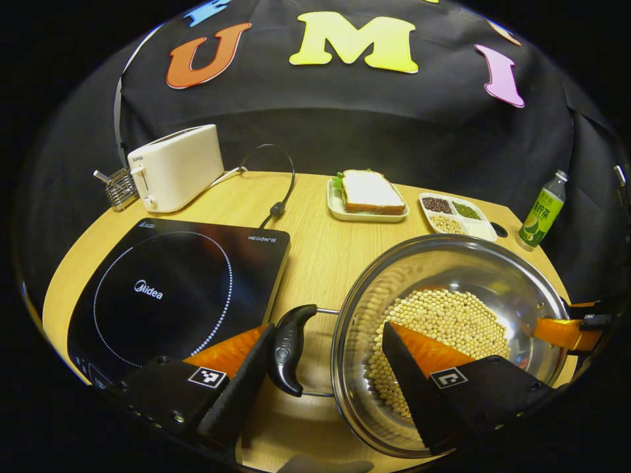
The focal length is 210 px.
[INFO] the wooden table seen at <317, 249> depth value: 0.303 m
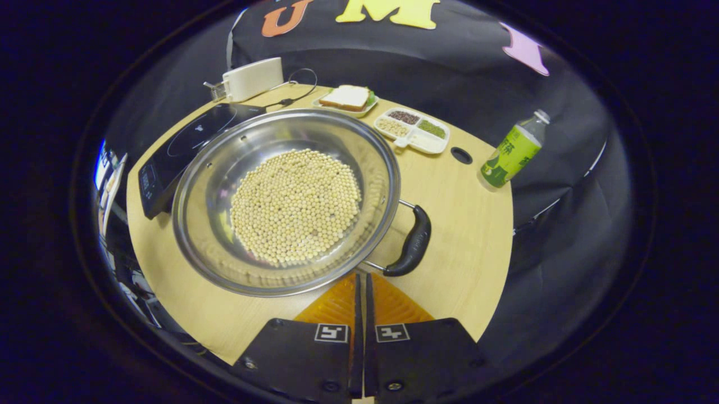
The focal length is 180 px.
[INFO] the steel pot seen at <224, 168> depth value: 0.198 m
